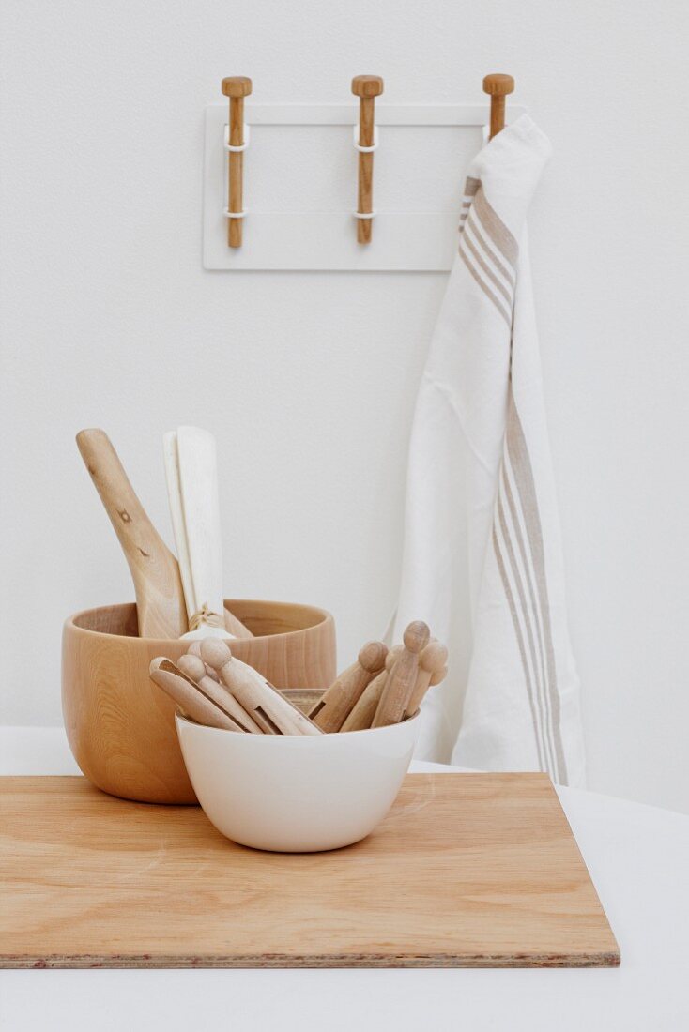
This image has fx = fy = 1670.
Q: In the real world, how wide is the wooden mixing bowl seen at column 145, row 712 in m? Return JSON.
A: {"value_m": 0.20}
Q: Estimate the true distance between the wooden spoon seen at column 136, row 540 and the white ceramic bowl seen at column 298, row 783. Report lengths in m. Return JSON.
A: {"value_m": 0.29}
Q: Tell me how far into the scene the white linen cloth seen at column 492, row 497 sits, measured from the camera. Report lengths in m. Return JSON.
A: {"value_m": 1.49}
